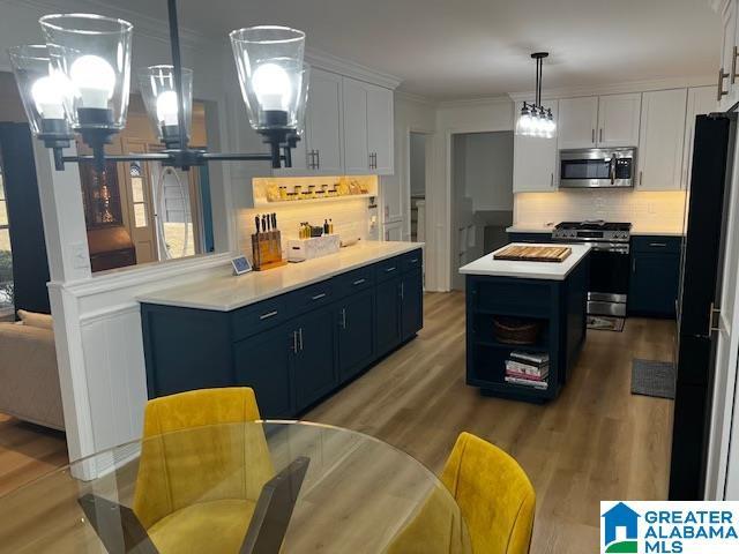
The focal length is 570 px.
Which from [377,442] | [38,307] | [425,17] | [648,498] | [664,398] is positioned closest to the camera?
[377,442]

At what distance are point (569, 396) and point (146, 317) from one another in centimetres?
290

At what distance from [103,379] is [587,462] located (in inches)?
106

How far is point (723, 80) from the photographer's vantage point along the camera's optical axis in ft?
8.52

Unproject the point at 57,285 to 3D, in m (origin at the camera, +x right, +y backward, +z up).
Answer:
(-1.58, -2.88, -0.04)

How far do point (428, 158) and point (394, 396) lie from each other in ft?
13.1

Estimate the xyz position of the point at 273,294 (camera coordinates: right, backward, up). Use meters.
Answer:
(-0.57, -3.37, -0.11)

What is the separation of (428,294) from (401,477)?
543 cm

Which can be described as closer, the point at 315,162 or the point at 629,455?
the point at 629,455

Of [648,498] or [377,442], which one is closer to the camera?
[377,442]

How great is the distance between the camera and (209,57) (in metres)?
3.73

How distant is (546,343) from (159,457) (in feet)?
8.84

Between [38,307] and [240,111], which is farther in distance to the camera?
[38,307]

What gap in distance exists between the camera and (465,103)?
705 centimetres

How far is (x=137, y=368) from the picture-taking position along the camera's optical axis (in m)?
3.30

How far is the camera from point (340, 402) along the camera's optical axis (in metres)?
4.07

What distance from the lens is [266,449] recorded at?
230cm

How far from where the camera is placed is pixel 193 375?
10.6ft

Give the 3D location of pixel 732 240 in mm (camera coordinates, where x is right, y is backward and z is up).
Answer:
(1327, -2078, 133)

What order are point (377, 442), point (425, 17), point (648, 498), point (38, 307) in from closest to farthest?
1. point (377, 442)
2. point (648, 498)
3. point (425, 17)
4. point (38, 307)

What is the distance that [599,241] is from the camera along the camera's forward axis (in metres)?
6.10

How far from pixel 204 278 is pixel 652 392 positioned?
3.26 meters

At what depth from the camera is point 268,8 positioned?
10.1 feet
